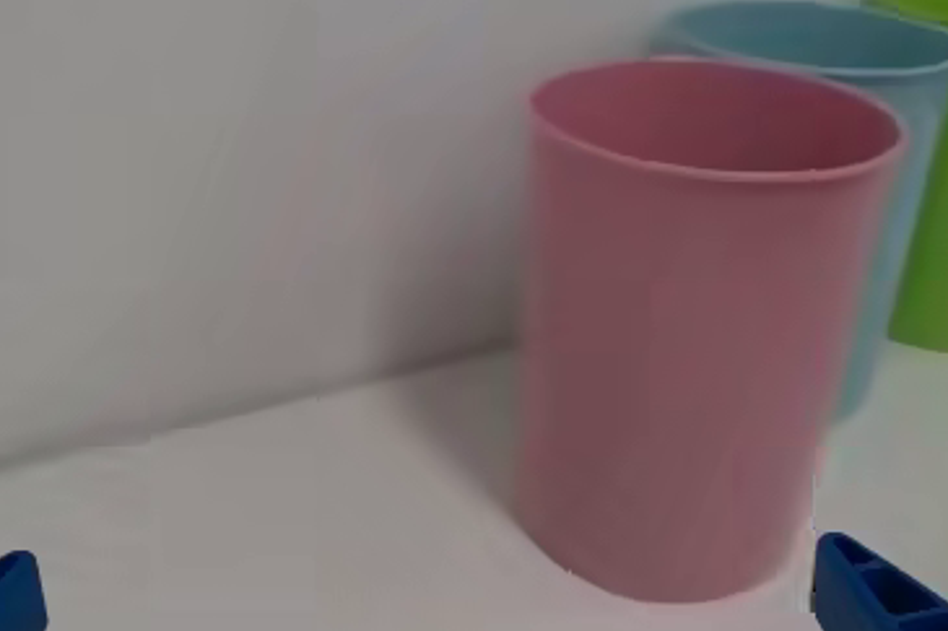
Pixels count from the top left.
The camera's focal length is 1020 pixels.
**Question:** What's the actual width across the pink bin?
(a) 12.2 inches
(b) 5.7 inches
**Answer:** b

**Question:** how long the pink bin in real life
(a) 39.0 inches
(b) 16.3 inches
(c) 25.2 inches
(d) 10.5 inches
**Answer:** d

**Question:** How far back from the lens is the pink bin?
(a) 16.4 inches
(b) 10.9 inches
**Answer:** a

